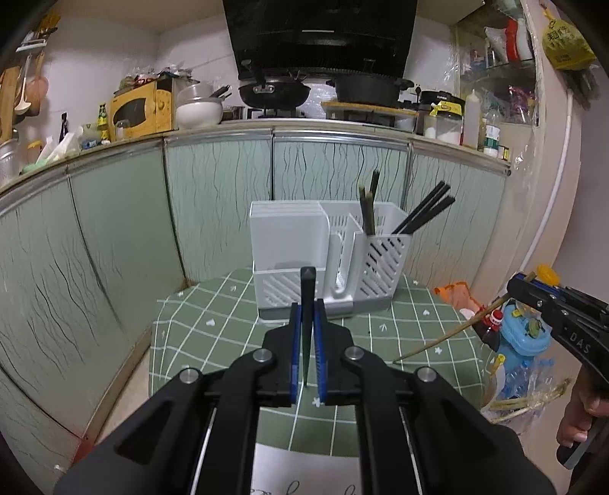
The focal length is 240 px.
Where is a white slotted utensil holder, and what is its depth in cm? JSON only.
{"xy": [360, 269], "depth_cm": 38.7}
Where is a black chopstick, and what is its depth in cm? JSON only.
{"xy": [449, 200], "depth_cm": 28.6}
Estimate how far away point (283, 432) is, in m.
0.245
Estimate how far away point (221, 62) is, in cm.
106.8
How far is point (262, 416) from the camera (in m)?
0.263
